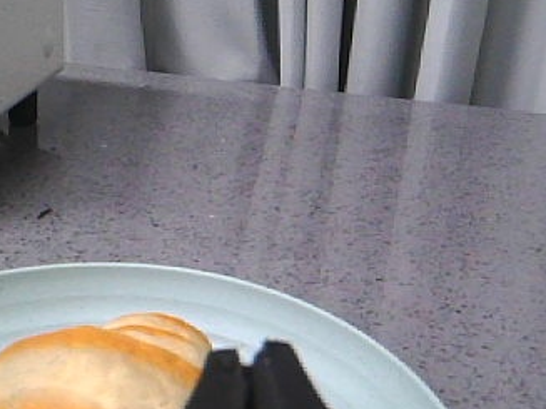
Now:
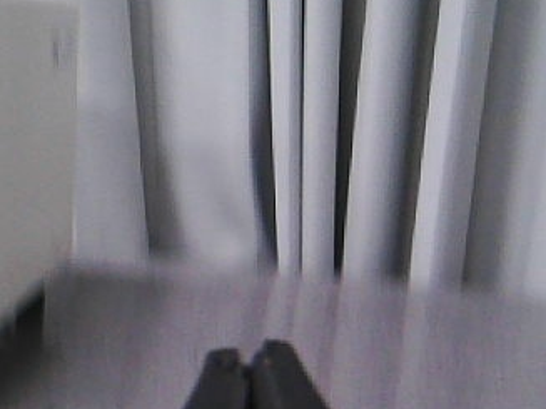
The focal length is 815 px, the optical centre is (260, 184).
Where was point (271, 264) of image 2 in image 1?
[273, 81]
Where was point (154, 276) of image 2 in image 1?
[151, 85]
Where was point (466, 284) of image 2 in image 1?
[474, 100]
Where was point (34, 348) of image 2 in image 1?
[30, 154]
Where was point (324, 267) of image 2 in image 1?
[328, 84]
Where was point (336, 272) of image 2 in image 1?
[340, 89]
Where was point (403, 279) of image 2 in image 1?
[409, 95]
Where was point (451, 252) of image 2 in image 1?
[460, 66]
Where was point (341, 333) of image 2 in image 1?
[344, 143]
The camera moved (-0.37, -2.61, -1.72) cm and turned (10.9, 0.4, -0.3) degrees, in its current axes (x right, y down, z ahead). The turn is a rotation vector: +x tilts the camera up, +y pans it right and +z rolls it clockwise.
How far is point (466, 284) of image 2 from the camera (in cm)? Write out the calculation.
Same point in image 1: (474, 100)
Lens distortion: small
Corrected for the turn = (474, 100) rotated by (-10.9, -0.4, 0.3) degrees = (468, 257)
Shift in y = 257 - 284 = -27 px
Pixels from centre = 257 - 184 = 73 px
Depth = (focal length * move down - pixels from centre * move ahead) / shift = (815 * (-2.61) - 73 * (-1.72)) / (-27) = (-2127.15 - (-125.56)) / (-27) = -2001.59 / (-27) = 74.1 cm
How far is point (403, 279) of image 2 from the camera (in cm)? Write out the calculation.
Same point in image 1: (409, 95)
Lens distortion: small
Corrected for the turn = (409, 95) rotated by (-10.9, -0.4, 0.3) degrees = (403, 251)
Shift in y = 251 - 279 = -28 px
Pixels from centre = 251 - 184 = 67 px
Depth = (focal length * move down - pixels from centre * move ahead) / shift = (815 * (-2.61) - 67 * (-1.72)) / (-28) = (-2127.15 - (-115.24)) / (-28) = -2011.91 / (-28) = 71.9 cm
